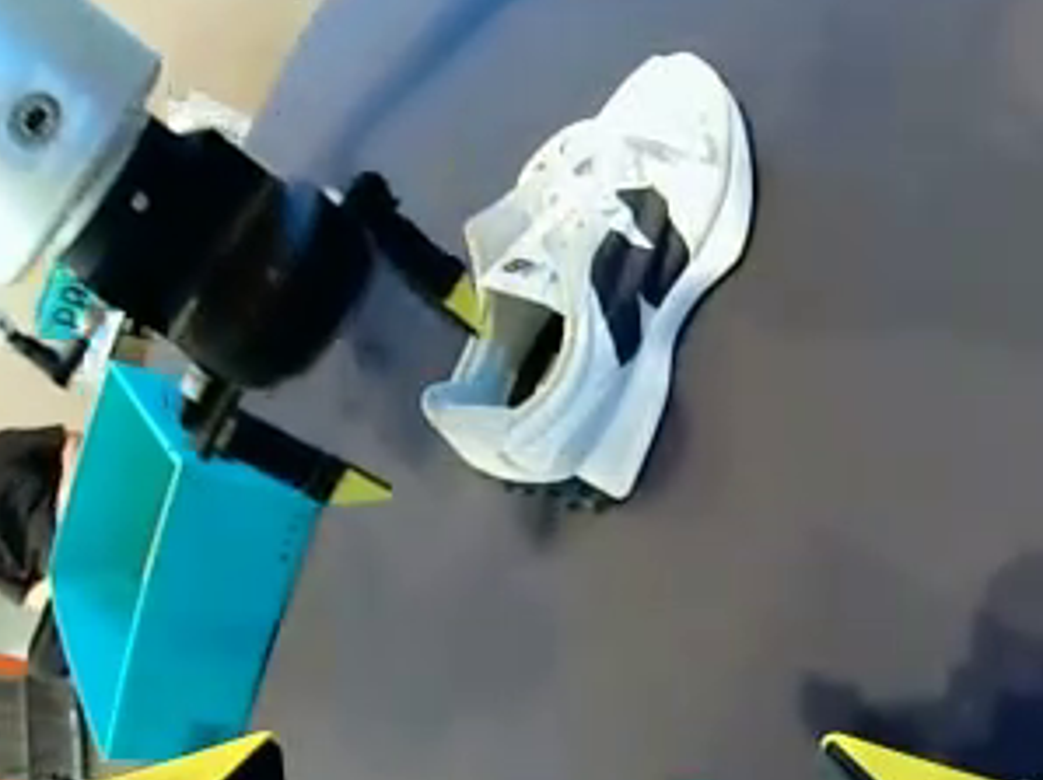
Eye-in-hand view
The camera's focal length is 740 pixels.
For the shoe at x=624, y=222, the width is 13 cm.
